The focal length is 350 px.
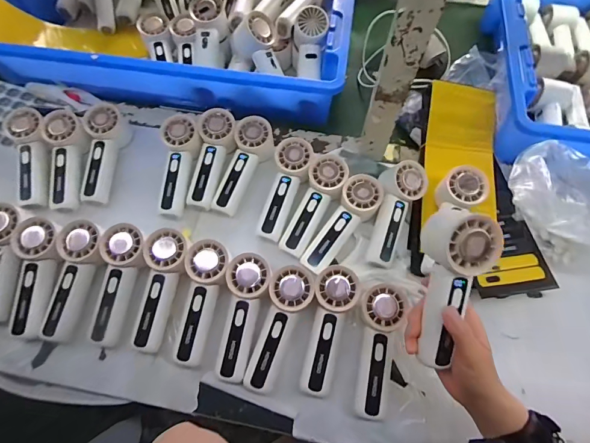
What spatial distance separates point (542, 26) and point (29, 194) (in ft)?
3.11

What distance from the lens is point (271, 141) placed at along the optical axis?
55.9cm

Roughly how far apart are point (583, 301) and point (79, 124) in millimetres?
810

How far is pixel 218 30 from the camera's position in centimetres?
59.6

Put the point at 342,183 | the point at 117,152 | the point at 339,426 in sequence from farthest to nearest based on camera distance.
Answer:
the point at 117,152, the point at 342,183, the point at 339,426

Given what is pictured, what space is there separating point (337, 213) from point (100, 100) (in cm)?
48.8

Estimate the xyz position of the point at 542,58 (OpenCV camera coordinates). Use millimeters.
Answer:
(443, -293, 624)

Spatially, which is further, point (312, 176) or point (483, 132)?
point (483, 132)

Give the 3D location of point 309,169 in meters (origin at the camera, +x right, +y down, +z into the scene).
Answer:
(0.021, -0.077, 0.517)

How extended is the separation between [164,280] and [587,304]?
0.60 metres

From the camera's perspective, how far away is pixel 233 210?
0.53 metres

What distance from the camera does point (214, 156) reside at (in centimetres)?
53.8

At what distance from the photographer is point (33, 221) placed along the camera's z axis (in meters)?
0.49

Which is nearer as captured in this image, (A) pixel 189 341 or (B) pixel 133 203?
(A) pixel 189 341

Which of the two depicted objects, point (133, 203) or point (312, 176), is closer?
point (312, 176)

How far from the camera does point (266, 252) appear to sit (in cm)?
50.9

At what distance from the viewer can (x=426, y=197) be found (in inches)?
20.63

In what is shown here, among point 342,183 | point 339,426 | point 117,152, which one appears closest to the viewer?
point 339,426

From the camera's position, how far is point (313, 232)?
511 millimetres

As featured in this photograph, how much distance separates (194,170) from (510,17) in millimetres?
589

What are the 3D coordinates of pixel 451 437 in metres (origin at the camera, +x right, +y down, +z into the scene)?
(0.200, 0.275, 0.444)

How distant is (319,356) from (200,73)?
0.46 metres

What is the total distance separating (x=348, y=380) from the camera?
1.474 ft
